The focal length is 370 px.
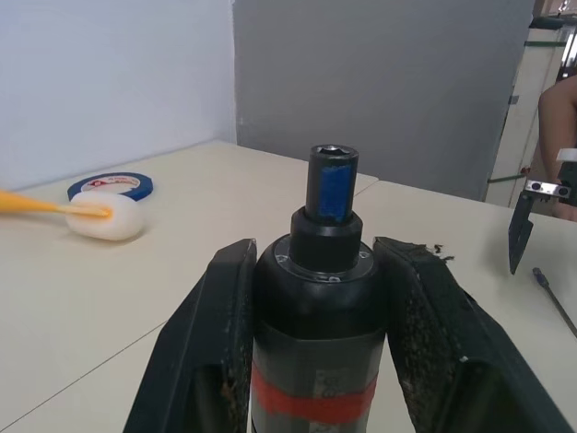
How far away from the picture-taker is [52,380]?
22.9cm

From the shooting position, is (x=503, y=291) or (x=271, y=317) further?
(x=503, y=291)

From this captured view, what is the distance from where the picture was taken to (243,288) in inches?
2.83

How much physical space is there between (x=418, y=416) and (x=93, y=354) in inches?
9.71

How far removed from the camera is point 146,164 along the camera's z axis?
653 millimetres

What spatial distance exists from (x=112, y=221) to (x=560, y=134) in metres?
0.863

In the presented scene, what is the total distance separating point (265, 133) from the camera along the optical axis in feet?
2.752

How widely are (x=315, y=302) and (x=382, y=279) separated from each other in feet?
0.058

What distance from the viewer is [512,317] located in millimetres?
298

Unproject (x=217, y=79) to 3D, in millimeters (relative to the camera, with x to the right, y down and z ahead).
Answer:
(-152, -292, 773)

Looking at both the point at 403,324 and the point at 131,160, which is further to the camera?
the point at 131,160

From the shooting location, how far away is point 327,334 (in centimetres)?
7.6

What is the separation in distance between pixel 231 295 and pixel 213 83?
776 mm

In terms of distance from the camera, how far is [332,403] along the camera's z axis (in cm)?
8.2

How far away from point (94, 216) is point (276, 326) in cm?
34.0

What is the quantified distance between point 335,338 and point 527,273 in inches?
14.21

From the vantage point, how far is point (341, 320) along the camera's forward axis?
0.075 metres

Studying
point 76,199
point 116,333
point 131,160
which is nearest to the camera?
point 116,333

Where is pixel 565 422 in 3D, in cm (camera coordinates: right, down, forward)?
(4.1, 3.1, 5.4)

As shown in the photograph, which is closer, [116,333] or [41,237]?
[116,333]

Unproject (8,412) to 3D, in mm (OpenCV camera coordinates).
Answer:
(-164, 115, 209)

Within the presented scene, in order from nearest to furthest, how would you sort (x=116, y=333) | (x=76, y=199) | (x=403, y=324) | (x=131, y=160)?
(x=403, y=324) < (x=116, y=333) < (x=76, y=199) < (x=131, y=160)

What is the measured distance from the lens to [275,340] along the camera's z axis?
0.267ft
